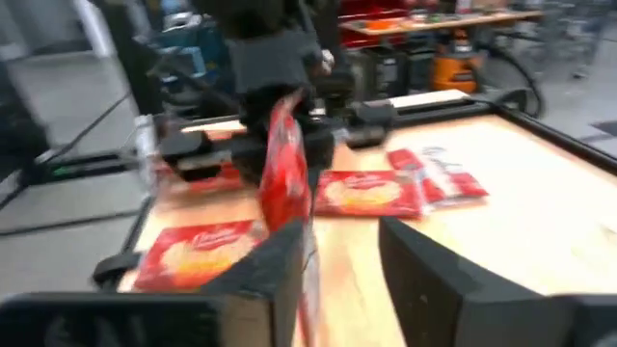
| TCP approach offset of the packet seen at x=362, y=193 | 32.7 centimeters |
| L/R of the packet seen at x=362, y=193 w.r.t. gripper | Right |
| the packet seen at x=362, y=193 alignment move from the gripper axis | Right 6.7 centimeters / down 13.2 centimeters |
